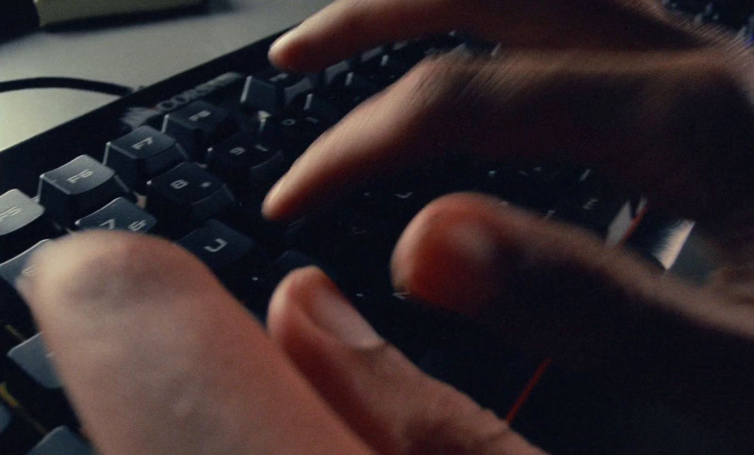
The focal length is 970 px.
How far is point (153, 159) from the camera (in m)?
0.204
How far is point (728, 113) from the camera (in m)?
0.211
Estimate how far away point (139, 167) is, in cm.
20.2
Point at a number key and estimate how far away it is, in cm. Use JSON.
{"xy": [187, 197], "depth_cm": 19.7}
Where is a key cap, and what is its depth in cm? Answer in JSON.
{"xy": [79, 189], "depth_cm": 19.0}
